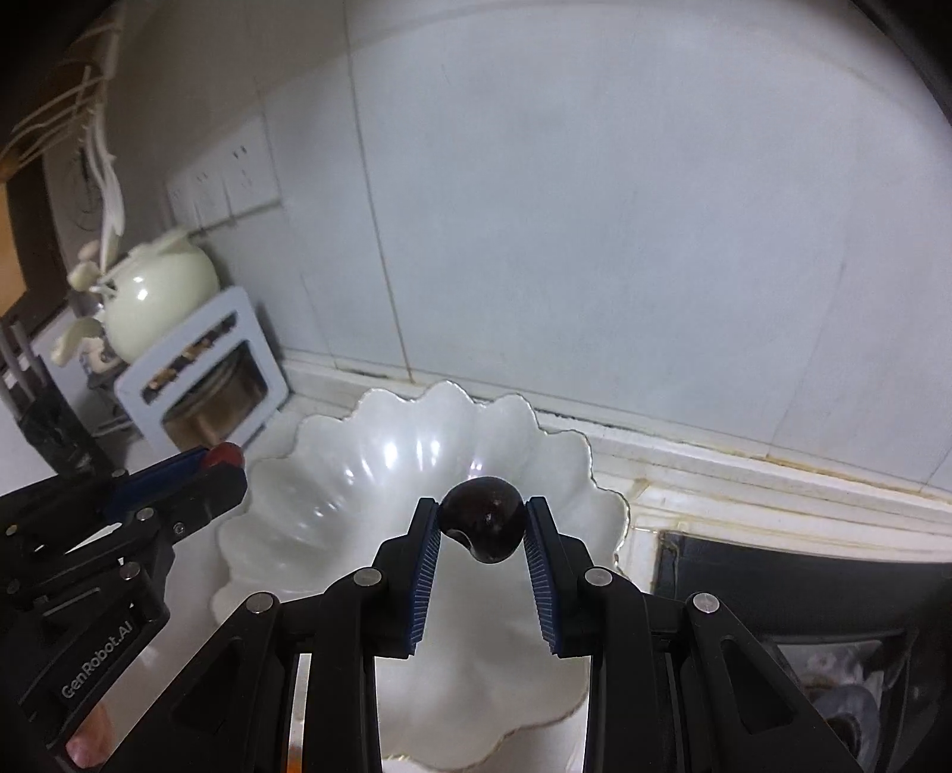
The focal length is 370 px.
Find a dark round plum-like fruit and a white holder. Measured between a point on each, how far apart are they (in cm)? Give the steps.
Dark round plum-like fruit: at (481, 514), depth ≈ 10.9 cm
White holder: at (229, 301), depth ≈ 31.2 cm
Offset across the image ≈ 30.4 cm
Depth offset = 31.2 − 10.9 = 20.3 cm
Total distance = √(offset across the image² + depth offset²) = √(30.4² + 20.3²) = 36.6 cm
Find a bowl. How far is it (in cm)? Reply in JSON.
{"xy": [481, 677], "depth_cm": 18.8}
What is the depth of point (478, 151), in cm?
19.0
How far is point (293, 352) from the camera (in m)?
0.41
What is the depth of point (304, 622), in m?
0.07
